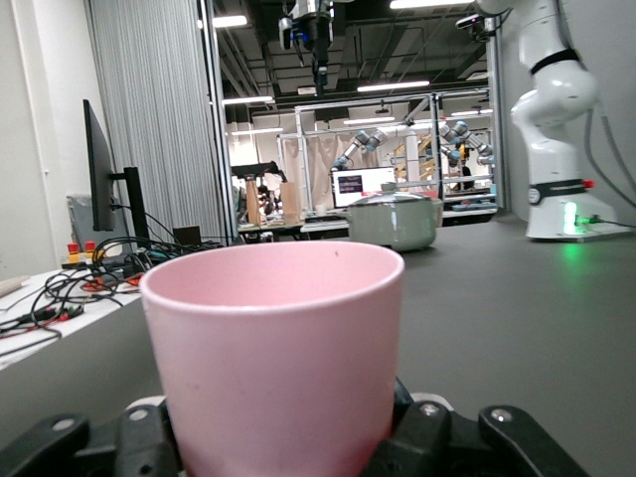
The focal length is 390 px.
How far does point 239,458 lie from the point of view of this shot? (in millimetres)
approx. 86 mm

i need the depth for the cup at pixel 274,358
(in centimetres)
approx. 7.8 cm

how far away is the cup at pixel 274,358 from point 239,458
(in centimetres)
approx. 2.8 cm

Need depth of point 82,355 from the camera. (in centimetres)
approx. 46.7 cm

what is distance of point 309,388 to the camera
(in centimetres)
approx. 8.2 cm

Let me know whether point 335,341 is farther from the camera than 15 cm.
no

